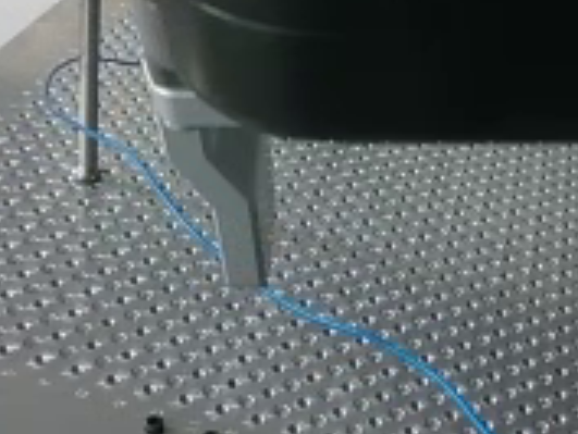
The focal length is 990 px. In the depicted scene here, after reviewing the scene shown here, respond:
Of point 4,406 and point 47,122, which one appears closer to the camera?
point 4,406

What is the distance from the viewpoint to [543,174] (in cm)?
76.6

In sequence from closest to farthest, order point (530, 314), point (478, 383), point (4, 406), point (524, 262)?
1. point (4, 406)
2. point (478, 383)
3. point (530, 314)
4. point (524, 262)

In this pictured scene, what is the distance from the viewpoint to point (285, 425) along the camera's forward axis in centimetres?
52.2

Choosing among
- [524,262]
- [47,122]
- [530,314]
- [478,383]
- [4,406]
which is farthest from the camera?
[47,122]

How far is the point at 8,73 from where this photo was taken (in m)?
0.779

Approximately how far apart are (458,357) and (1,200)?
30.4cm

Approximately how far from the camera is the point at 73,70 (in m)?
0.795

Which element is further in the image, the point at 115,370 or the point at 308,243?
the point at 308,243

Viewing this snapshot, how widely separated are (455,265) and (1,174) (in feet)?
1.003

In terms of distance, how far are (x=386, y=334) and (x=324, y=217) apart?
0.393 feet

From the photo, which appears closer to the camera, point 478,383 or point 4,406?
point 4,406

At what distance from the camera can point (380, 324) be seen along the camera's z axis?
0.595 metres

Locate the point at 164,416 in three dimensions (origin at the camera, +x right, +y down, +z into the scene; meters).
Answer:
(-0.063, 0.103, 0.518)

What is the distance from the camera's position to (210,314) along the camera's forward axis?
58.4cm

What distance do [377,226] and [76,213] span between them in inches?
7.80

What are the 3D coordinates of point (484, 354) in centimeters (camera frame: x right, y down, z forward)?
(11.7, 8.2, 58.7)

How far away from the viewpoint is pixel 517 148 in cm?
79.1

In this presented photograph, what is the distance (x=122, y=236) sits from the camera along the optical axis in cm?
63.5

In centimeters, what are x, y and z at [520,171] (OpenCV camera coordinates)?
(18.1, -3.6, 76.5)

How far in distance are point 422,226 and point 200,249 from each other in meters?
0.158

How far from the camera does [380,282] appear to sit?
62.8 centimetres

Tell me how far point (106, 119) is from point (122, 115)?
0.012 metres
